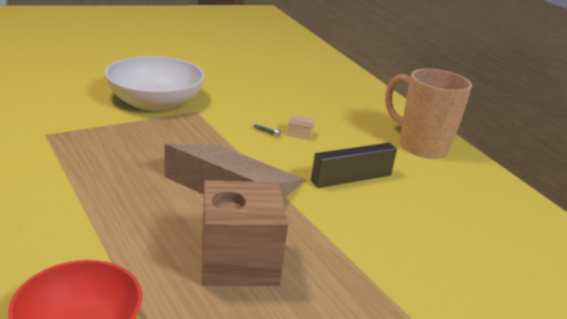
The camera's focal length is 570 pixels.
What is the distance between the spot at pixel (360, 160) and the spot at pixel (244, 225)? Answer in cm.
Around 23 centimeters.
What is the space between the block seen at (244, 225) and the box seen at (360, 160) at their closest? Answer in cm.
Around 11 centimeters.
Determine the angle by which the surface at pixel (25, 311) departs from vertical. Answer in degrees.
Around 34 degrees.
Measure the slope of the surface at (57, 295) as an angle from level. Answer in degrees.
Around 44 degrees.
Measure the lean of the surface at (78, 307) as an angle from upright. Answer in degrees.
Around 90 degrees.
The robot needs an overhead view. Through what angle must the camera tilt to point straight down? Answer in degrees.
Around 61 degrees.
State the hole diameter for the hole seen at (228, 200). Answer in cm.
Around 3 centimeters.
